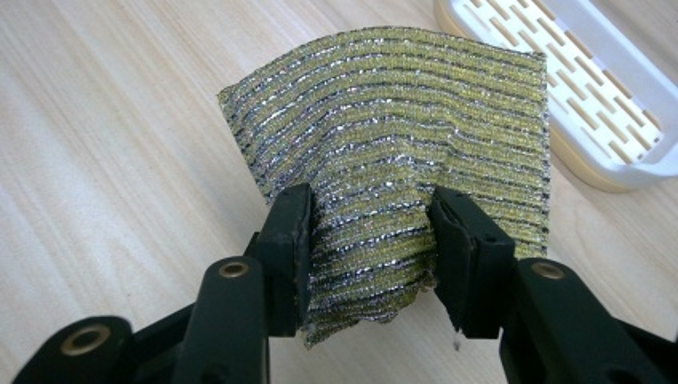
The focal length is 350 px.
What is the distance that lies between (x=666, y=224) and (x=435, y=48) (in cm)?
19.1

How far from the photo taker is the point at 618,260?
0.184 m

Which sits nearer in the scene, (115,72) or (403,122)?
(403,122)

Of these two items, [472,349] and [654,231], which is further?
[654,231]

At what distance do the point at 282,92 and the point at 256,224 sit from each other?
79 mm

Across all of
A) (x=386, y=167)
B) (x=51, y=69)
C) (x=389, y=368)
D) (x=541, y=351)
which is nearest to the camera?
(x=541, y=351)

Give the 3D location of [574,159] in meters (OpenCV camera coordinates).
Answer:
(0.131, -0.018, 0.191)

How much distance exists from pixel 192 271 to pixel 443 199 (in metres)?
0.117

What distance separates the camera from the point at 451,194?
0.091 metres

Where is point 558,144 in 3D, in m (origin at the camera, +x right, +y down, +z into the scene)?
(0.123, -0.026, 0.193)

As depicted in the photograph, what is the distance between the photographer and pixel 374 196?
0.293 feet

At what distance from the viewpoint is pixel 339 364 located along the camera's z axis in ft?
0.493

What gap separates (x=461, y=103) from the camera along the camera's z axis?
0.101 metres

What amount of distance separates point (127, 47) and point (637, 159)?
11.28 inches

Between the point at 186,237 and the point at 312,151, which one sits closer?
the point at 312,151

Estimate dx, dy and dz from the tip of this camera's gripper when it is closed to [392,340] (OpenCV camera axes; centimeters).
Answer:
(1.6, 6.0, 4.4)

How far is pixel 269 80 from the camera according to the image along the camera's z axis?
0.336ft

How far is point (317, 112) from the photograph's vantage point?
0.318ft

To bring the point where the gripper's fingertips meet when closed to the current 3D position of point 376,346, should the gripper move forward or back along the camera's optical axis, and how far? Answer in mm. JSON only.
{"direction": "forward", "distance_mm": 42}

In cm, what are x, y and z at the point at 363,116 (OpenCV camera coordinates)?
(0.7, -2.1, 9.4)

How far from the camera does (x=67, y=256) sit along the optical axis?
14.9cm

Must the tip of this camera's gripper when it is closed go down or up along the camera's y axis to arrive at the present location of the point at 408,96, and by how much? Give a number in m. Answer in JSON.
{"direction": "up", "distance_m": 0.033}

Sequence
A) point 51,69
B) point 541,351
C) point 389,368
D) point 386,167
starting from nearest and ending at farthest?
1. point 541,351
2. point 386,167
3. point 389,368
4. point 51,69

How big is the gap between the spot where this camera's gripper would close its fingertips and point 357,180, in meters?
0.024

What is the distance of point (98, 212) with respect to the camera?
0.156 m

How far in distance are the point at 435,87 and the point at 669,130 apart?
7.46 inches

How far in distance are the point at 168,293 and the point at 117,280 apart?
0.074ft
